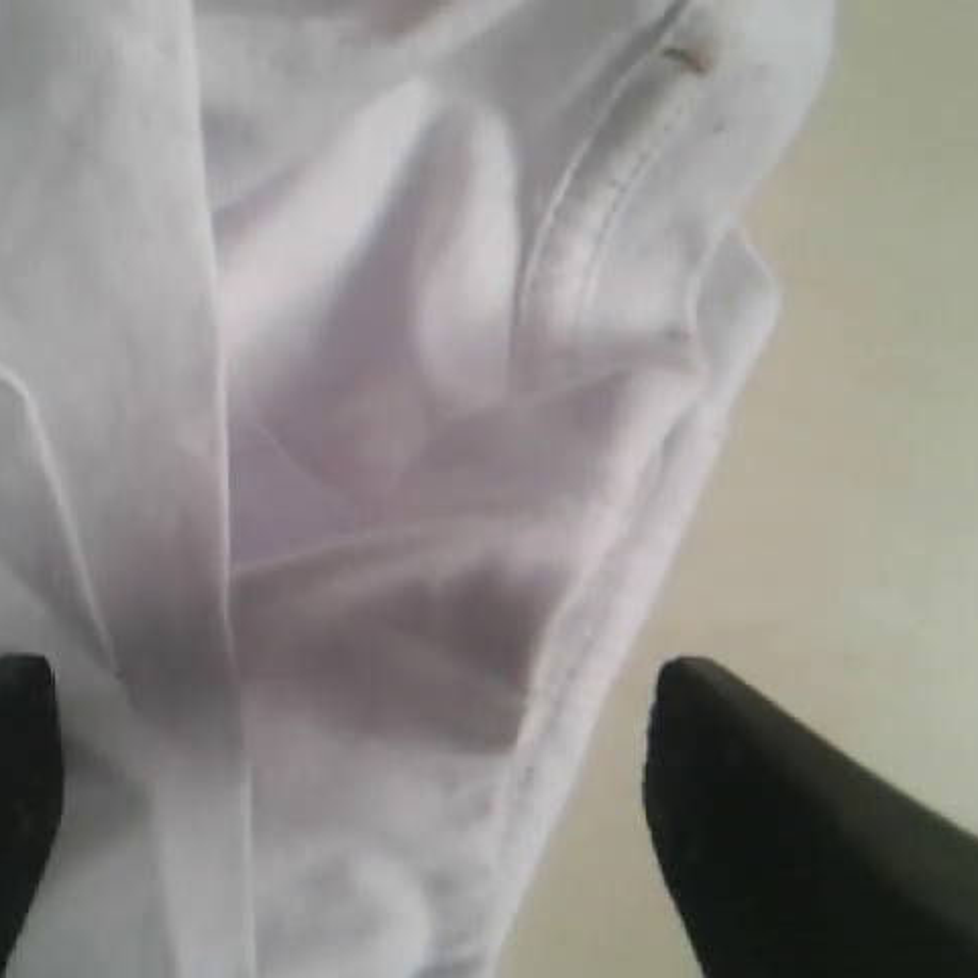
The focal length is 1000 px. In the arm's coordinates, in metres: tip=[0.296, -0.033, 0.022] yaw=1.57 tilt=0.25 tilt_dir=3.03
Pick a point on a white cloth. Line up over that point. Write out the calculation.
White cloth: at (398, 269)
Going straight down, the gripper lands at: (342, 668)
Gap right in the picture ≈ 0.008 m
Gap up in the picture ≈ 0.054 m
Picture right, in the arm's axes = (cos(yaw), sin(yaw)) = (cos(1.57), sin(1.57)) = (0.001, 1.000)
Picture up, in the arm's axes = (-sin(yaw), cos(yaw)) = (-1.000, 0.001)
Move = gap right * picture right + gap up * picture up = 0.008 * (0.001, 1.000) + 0.054 * (-1.000, 0.001) = (-0.054, 0.008) m
New position = tip + move = (0.296, -0.033) + (-0.054, 0.008) = (0.242, -0.025) m
Distance to move = sqrt((-0.054)^2 + 0.008^2) = 0.055 m
Lined up already (within 0.02 m)? 0.055 >= 0.02, so no
